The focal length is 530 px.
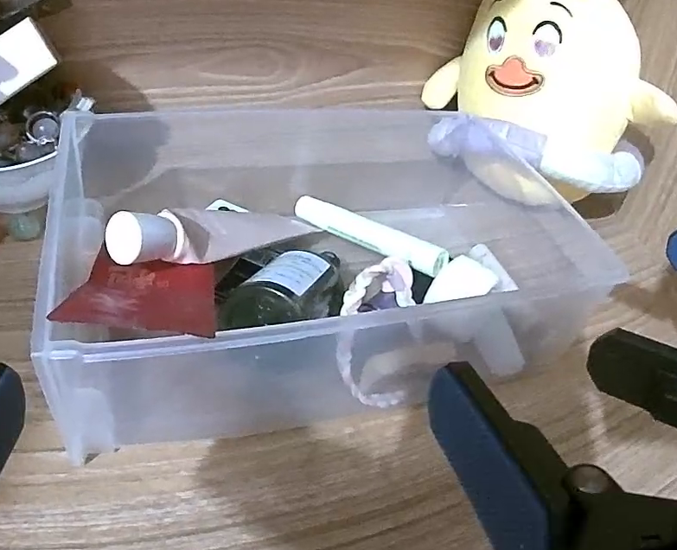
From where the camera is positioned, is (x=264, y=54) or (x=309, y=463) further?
(x=264, y=54)

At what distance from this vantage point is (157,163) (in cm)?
28.1

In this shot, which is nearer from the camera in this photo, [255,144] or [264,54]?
[255,144]

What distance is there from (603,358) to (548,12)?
0.281m

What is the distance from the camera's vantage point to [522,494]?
79 mm

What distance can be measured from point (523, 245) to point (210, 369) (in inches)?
8.26

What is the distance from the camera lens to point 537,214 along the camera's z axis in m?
0.292

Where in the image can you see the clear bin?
(565,260)

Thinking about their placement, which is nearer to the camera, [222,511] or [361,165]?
[222,511]

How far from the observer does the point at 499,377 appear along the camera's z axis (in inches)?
10.40

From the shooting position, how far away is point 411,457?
23.0 cm

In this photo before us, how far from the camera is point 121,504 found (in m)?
0.184

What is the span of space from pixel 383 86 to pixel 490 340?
0.914ft

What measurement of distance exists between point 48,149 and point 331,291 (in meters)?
0.176

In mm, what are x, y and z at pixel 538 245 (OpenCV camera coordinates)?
(117, -15, 293)

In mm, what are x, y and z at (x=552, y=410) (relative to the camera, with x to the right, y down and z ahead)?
(117, 73, 263)

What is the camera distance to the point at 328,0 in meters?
0.360

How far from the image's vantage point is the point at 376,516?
8.08 inches
